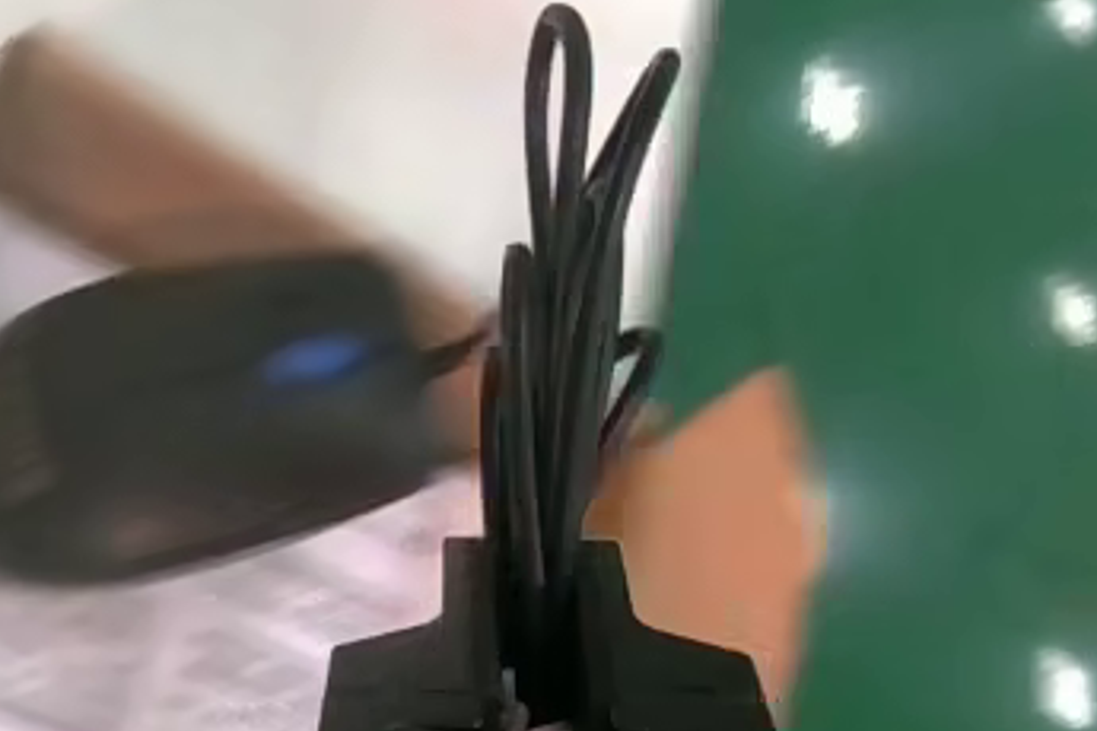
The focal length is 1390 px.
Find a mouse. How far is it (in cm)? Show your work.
Location: (176, 411)
Edges: (166, 269), (246, 550)
Size in pixels = sqrt((246 - 166)^2 + (550 - 269)^2) = 292 px
Physical size ≈ 6.0 cm
Depth = focal length * physical size / size in pixels = 1390 * 6.0 / 292 = 28.6 cm
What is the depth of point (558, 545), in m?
0.151
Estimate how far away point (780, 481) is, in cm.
40.5
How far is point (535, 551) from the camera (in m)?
0.152
